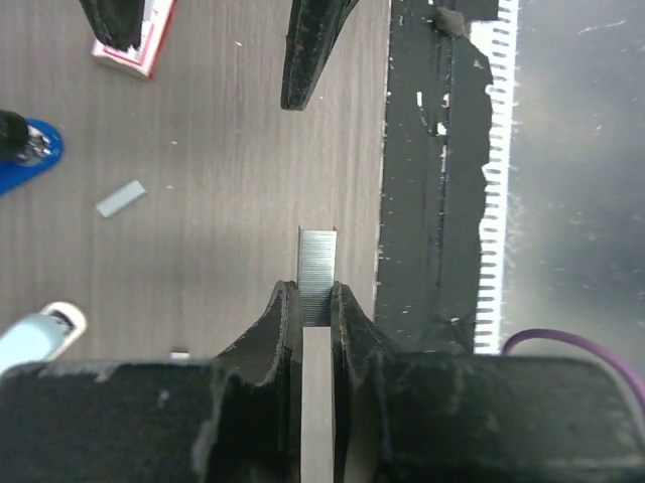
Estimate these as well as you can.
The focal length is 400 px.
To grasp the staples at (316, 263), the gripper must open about 1.3 centimeters.
